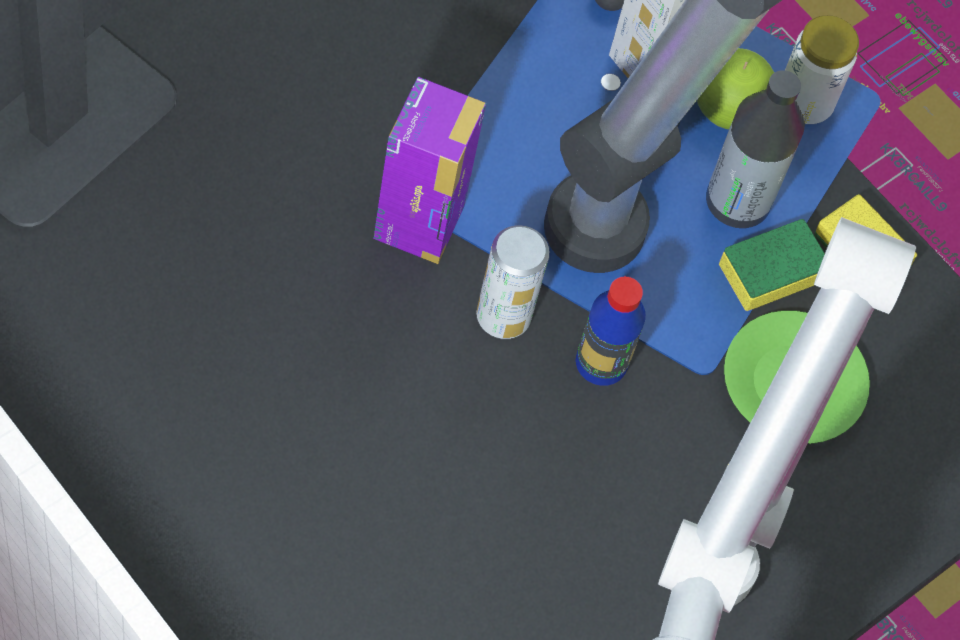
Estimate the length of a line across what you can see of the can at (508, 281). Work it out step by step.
Physical size ~ 5.2 cm
Edges: (485, 275), (539, 289)
Apparent size = sqrt((539 - 485)**2 + (289 - 275)**2) = 56 px
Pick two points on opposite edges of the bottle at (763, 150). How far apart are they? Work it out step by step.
Physical size ~ 6.5 cm
Edges: (727, 134), (790, 162)
Apparent size = sqrt((790 - 727)**2 + (162 - 134)**2) = 69 px
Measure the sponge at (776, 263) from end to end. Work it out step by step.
Physical size ~ 9.5 cm
Edges: (729, 282), (819, 247)
Apparent size = sqrt((819 - 729)**2 + (282 - 247)**2) = 97 px
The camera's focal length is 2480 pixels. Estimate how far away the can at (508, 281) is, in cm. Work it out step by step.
Distance = focal length * physical size / apparent size = 2480 * 5.2 / 56 = 230.3 cm
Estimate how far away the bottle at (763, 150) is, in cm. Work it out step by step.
Distance = focal length * physical size / apparent size = 2480 * 6.5 / 69 = 233.6 cm
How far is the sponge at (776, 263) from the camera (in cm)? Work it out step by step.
Distance = focal length * physical size / apparent size = 2480 * 9.5 / 97 = 242.9 cm
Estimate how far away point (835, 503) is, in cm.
232.3
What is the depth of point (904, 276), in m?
1.841
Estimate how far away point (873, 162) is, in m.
3.507
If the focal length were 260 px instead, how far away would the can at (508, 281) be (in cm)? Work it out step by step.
Distance = focal length * physical size / apparent size = 260 * 5.2 / 56 = 24.1 cm
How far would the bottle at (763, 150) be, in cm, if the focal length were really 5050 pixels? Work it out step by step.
Distance = focal length * physical size / apparent size = 5050 * 6.5 / 69 = 475.7 cm
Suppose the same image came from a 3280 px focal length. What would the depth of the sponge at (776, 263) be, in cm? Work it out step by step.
Distance = focal length * physical size / apparent size = 3280 * 9.5 / 97 = 321.2 cm
